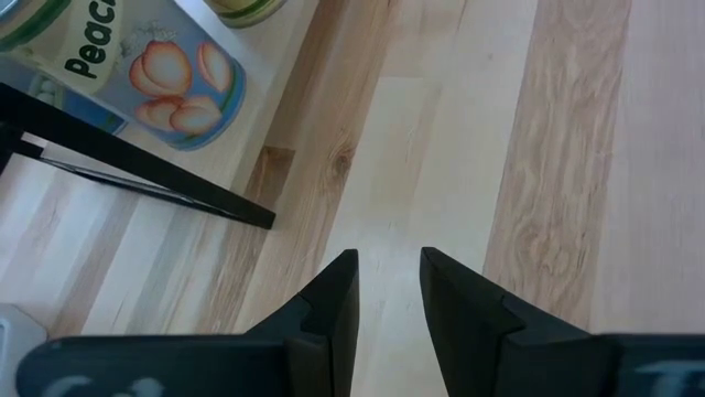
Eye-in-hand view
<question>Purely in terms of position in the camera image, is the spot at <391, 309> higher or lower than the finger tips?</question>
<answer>The spot at <391, 309> is lower in the camera image.</answer>
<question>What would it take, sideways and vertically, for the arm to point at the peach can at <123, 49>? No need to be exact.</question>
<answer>Roughly 0.11 m left and 0.07 m up.</answer>
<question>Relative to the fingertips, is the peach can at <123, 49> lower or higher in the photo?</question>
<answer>In the photo, the peach can at <123, 49> appears higher than the fingertips.</answer>
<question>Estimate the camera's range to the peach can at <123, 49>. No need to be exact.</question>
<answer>About 0.15 m.</answer>
